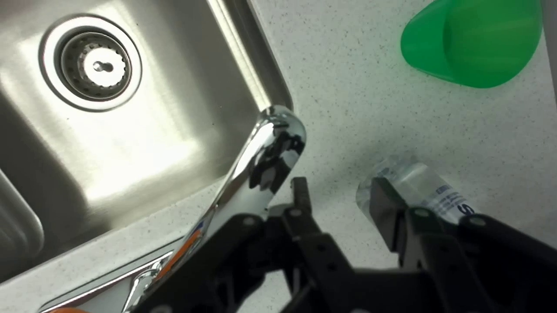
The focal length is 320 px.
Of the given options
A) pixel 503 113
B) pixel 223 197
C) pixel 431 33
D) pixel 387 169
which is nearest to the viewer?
pixel 223 197

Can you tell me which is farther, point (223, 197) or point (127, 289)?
point (127, 289)

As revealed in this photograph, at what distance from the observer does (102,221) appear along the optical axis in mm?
440

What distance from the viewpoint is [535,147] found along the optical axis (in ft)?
1.108

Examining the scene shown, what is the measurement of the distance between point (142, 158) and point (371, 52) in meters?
0.327

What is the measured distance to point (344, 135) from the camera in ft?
1.015

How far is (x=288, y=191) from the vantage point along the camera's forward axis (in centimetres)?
31.7

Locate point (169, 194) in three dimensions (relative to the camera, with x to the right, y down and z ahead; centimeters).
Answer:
(-15.0, 5.1, 43.4)

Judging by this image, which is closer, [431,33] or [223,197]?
[223,197]

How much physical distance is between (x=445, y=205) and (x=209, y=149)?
1.007ft

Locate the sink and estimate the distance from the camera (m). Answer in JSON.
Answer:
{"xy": [186, 99], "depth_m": 0.431}

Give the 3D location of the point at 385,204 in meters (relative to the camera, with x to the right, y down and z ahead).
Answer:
(0.049, 0.022, 0.148)

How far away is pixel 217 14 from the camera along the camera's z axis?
0.389 m

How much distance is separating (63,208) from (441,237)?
47.7cm

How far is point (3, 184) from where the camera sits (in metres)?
0.398

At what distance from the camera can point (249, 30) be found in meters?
0.386

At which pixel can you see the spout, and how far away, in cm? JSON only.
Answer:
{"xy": [265, 160], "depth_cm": 15.3}

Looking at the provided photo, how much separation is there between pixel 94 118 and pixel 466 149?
17.67 inches

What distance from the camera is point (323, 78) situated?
293mm

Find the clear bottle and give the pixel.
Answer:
(418, 186)
